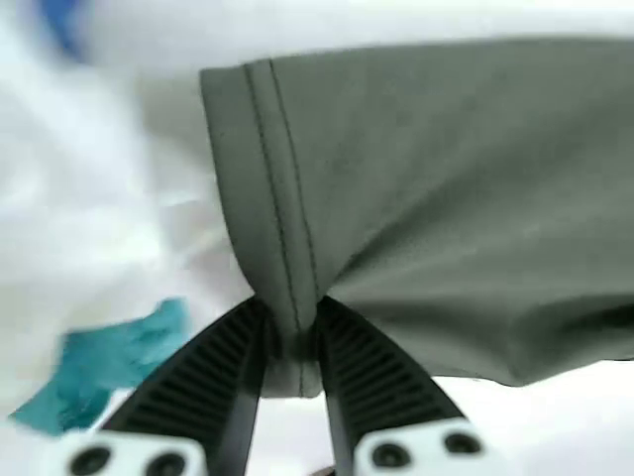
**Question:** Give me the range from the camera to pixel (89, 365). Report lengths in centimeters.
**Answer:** Pixel (89, 365) sits about 19.5 centimeters away.

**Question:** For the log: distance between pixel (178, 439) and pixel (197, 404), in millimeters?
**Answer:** Roughly 9 millimeters in a straight line.

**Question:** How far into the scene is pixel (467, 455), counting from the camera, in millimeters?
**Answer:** About 72 millimeters.

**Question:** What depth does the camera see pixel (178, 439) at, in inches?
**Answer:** About 3.0 inches from the camera.

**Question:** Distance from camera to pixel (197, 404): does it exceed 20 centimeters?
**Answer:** no

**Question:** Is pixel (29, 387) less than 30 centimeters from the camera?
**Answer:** yes

